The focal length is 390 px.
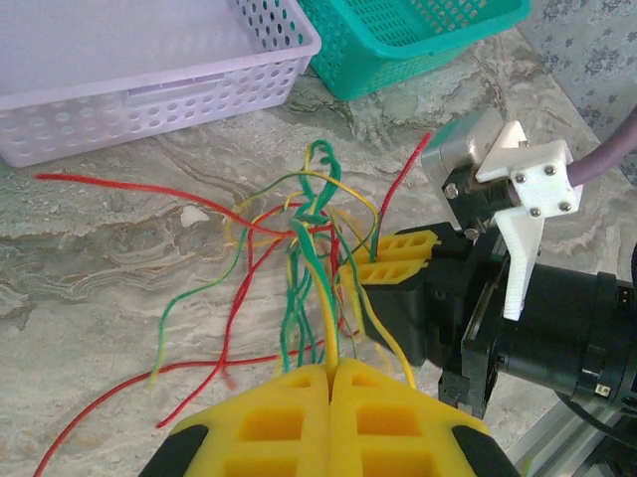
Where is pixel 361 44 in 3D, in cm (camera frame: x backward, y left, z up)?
(-30.9, -3.1, 15.5)

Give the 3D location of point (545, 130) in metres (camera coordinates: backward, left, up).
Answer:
(-0.530, -0.305, 0.149)

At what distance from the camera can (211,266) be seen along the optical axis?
12.01 inches

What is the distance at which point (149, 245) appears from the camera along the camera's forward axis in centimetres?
29.5

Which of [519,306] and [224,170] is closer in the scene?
[519,306]

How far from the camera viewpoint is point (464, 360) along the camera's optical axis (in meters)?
0.16

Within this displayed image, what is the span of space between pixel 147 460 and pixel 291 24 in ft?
1.15

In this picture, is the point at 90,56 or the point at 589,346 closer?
the point at 589,346

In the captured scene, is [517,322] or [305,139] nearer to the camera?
[517,322]

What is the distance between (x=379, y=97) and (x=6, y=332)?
397 mm

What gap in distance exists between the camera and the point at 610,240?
487 millimetres

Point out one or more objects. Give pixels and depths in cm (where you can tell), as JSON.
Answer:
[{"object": "cables", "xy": [300, 234]}, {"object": "lavender basket", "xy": [130, 110], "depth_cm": 27.7}, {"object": "marbled table", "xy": [91, 269], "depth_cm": 27.5}]

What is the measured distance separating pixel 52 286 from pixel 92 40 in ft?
0.73

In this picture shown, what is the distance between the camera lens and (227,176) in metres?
0.34

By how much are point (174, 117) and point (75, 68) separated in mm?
99

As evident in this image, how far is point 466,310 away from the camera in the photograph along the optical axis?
174mm

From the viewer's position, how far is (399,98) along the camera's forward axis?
45.3cm

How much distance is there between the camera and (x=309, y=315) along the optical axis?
1.036 ft
